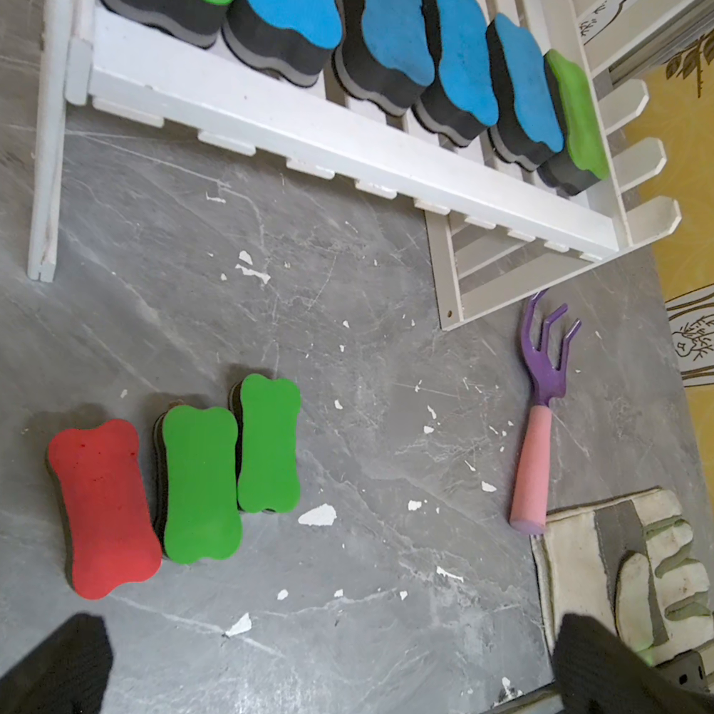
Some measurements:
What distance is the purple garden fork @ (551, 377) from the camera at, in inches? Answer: 17.4 in
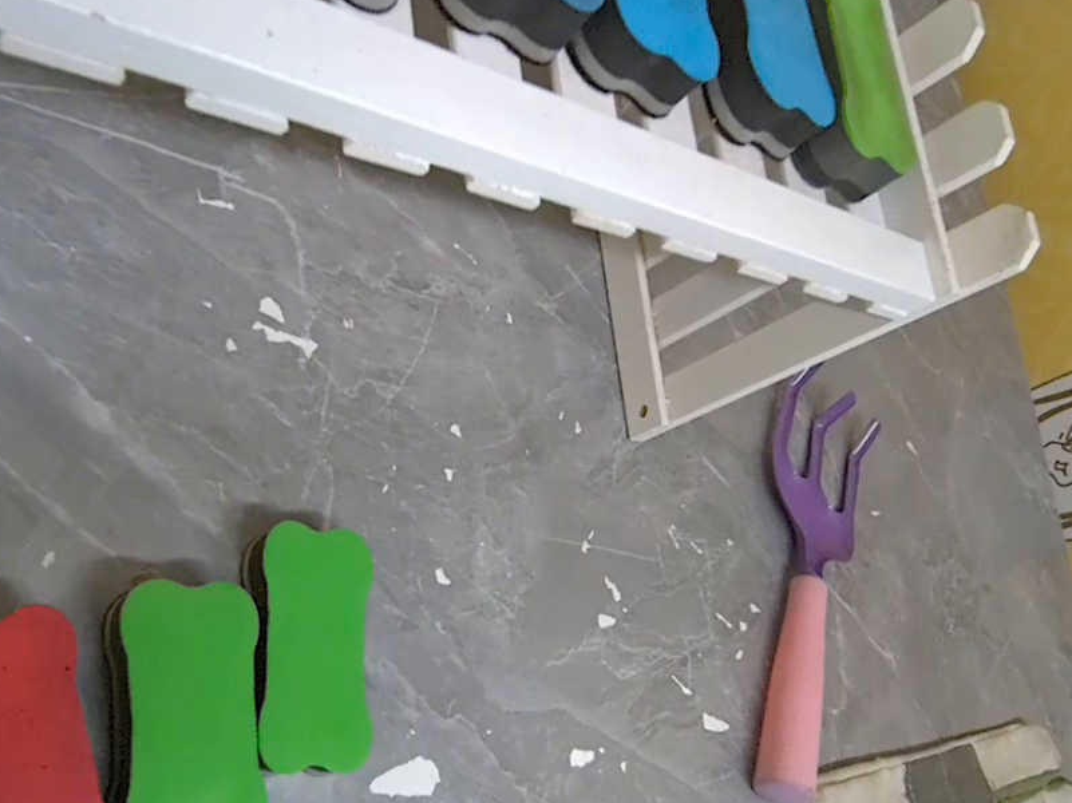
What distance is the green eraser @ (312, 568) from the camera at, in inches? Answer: 11.1 in
